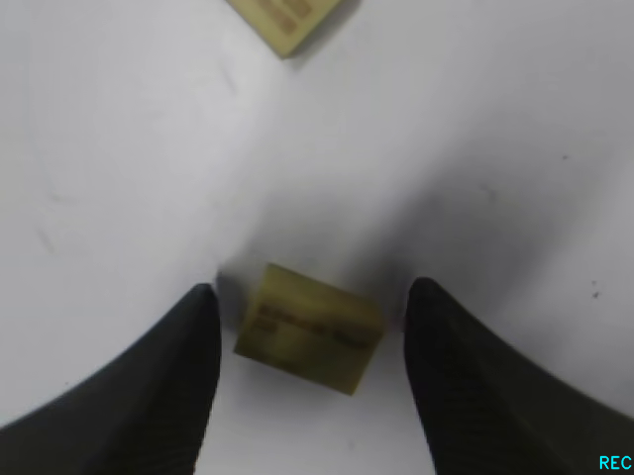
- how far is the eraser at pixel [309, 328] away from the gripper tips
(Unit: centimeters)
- 1.3 centimeters.
